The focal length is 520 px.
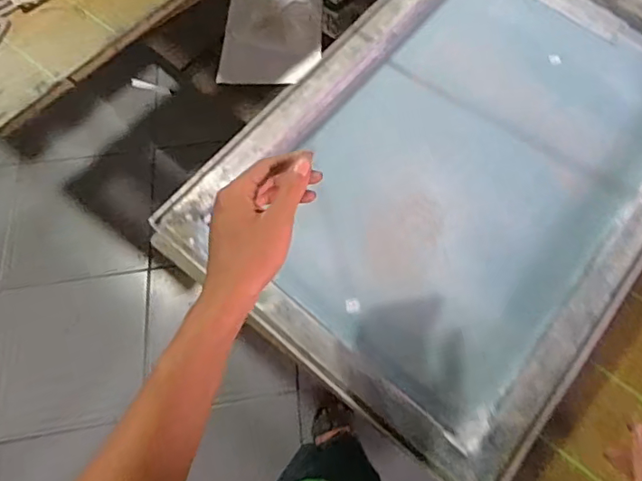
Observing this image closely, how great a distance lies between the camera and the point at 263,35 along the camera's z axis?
1690 mm

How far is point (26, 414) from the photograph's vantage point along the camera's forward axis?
1862 millimetres

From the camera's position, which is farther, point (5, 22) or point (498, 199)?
point (5, 22)

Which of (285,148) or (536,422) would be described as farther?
(285,148)

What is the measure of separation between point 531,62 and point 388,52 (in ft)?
0.682

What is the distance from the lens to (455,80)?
68.0 centimetres

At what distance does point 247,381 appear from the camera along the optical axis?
5.128 feet

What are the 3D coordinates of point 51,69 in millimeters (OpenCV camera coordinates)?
(-377, -248, 792)

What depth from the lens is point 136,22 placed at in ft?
2.628

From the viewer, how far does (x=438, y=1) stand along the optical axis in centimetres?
73.2

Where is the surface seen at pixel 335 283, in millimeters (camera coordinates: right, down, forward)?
(20, 50, 642)

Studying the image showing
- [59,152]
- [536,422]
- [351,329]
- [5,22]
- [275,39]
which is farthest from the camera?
[59,152]

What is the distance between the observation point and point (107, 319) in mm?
2103

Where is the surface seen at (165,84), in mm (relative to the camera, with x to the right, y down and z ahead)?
(-564, -589, 2005)

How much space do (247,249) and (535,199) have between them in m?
0.388

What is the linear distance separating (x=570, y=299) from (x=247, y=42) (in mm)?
1370

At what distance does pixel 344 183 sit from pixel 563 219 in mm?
280

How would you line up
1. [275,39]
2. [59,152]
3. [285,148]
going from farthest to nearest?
[59,152]
[275,39]
[285,148]

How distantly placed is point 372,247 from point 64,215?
5.416 feet

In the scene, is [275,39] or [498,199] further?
[275,39]

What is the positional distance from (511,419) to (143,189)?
144.8 centimetres

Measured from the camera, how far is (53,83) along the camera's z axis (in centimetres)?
78.5

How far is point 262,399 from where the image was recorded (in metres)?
1.558
